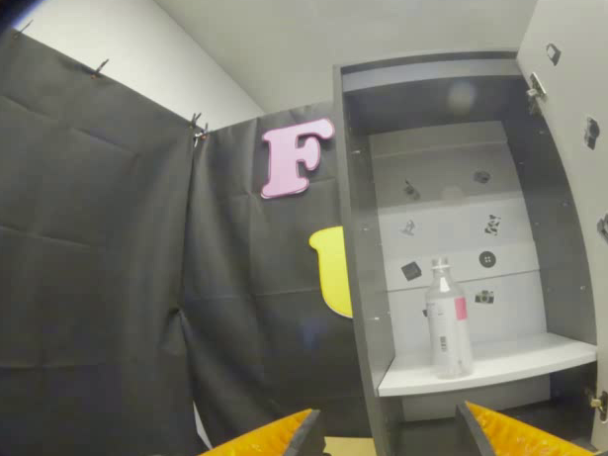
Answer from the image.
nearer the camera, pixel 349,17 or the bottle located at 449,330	the bottle located at 449,330
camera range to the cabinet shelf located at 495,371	35.8 centimetres
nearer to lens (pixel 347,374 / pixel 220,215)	pixel 347,374
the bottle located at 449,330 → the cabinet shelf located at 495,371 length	10.7 centimetres
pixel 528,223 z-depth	60.1 centimetres
